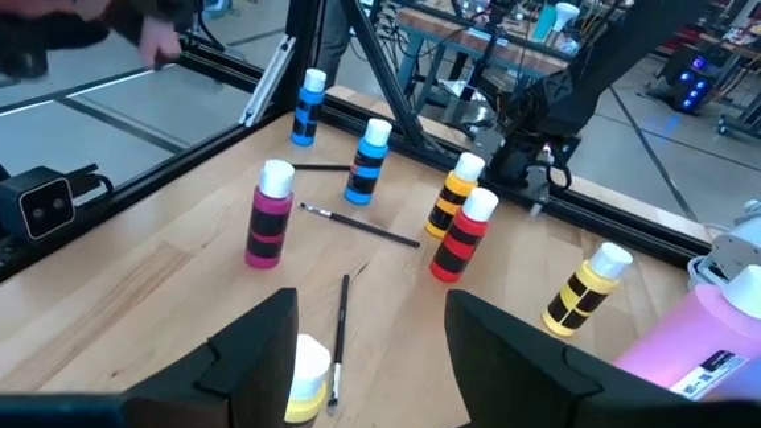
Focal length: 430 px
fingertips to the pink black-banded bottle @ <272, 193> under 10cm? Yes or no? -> No.
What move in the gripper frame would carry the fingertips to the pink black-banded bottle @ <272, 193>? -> Left 6.3cm, down 3.7cm, forward 24.6cm.
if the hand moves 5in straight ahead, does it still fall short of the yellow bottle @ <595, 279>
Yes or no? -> Yes.
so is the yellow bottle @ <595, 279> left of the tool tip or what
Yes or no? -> No.
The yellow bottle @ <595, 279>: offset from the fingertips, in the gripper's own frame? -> Right 22.0cm, down 11.6cm, forward 24.7cm.
